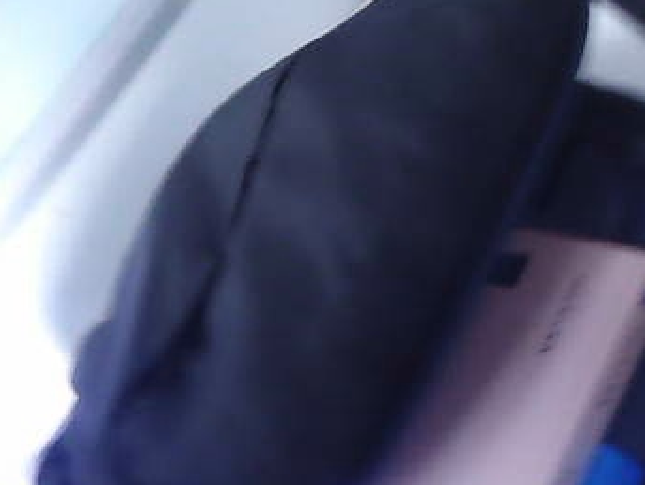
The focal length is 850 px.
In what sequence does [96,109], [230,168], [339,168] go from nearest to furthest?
[339,168]
[230,168]
[96,109]

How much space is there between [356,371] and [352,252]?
43 millimetres

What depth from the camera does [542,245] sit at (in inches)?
13.75

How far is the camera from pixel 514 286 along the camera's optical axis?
13.72 inches

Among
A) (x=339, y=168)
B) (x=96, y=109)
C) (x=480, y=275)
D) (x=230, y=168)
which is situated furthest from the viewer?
(x=96, y=109)

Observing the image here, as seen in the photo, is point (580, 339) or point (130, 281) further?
point (130, 281)

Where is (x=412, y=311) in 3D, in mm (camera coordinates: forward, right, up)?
(252, 26, -20)

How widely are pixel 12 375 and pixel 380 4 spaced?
465 mm

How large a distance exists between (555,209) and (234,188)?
141 mm

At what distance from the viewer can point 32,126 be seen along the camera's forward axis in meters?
0.664

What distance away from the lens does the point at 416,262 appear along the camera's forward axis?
0.257m

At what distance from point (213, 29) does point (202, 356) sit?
0.421 m

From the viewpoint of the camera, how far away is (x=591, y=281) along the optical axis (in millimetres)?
327

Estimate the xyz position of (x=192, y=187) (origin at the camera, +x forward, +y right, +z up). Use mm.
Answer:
(442, -67, 29)

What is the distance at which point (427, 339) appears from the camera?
9.83 inches

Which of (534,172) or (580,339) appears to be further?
(580,339)

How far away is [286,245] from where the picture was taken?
12.44 inches

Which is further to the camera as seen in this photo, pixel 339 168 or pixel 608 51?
pixel 608 51

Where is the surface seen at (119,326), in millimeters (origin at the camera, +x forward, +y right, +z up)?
(415, -99, -41)

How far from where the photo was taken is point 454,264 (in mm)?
253

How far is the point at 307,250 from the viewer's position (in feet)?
0.990

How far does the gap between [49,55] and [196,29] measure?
0.117 metres

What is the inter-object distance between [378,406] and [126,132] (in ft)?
1.582
